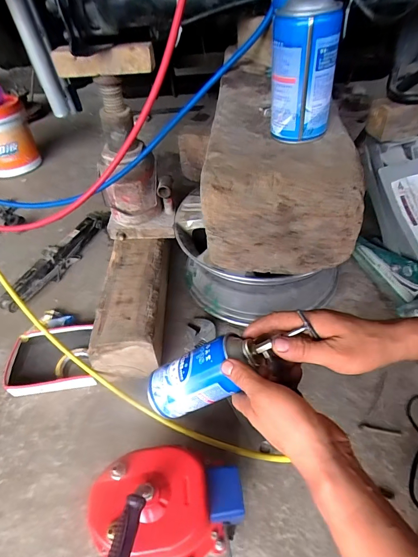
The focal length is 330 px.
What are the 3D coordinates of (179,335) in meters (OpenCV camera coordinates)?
(-0.076, 0.147, 0.851)

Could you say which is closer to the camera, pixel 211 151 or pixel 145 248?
pixel 211 151

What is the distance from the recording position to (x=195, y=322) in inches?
34.29

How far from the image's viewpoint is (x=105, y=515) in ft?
1.43

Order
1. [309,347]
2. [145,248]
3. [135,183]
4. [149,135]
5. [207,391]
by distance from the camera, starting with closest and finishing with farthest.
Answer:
[309,347] < [207,391] < [135,183] < [145,248] < [149,135]

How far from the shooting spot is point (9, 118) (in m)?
1.32

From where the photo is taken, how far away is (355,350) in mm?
318

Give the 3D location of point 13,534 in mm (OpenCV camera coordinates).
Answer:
(-356, 466, 600)

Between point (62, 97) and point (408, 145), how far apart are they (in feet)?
2.77

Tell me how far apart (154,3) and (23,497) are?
91.4 cm

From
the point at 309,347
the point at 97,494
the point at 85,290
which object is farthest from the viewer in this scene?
the point at 85,290

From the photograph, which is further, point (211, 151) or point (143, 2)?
point (143, 2)

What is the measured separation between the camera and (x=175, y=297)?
0.93 meters

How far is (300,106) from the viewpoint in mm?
350

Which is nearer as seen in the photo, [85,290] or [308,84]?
[308,84]

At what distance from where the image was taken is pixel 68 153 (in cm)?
155.3

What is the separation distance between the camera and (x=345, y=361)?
1.038ft

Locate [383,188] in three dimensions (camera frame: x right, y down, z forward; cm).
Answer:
(44.4, -22.9, 83.4)

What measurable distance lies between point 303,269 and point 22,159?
4.708 feet

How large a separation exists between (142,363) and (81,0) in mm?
673

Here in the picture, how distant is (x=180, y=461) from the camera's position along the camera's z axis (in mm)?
472

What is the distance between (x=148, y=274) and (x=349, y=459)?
24.70 inches

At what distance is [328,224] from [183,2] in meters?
0.40
